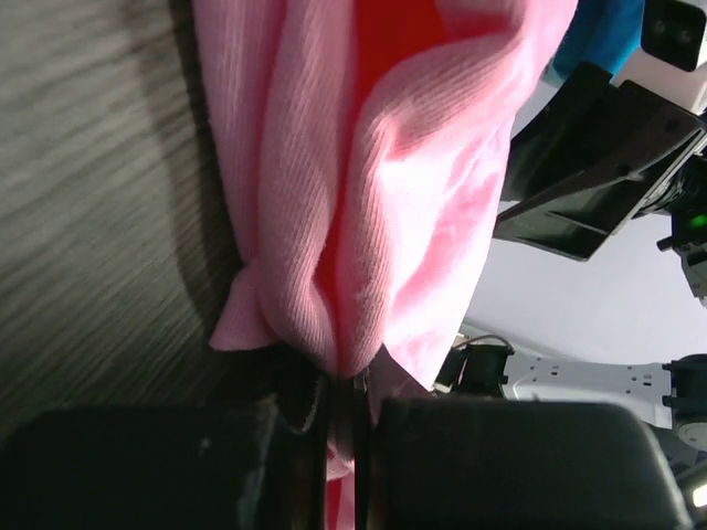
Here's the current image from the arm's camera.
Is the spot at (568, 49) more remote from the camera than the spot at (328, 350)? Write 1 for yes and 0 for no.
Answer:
1
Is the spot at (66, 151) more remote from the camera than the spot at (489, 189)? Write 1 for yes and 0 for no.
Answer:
0
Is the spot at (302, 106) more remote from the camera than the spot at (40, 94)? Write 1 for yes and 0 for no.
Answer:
1
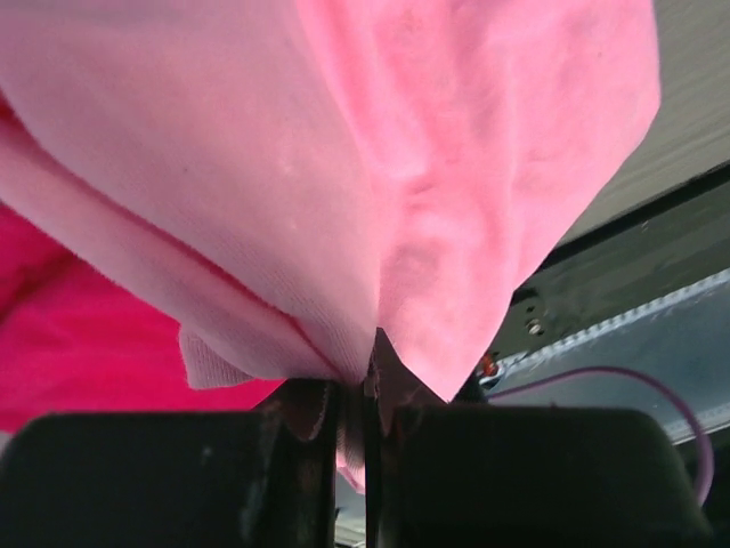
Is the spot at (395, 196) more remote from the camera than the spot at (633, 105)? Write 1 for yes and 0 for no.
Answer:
0
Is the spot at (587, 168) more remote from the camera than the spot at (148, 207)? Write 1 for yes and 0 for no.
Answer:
1
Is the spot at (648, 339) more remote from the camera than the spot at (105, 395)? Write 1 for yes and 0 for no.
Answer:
1
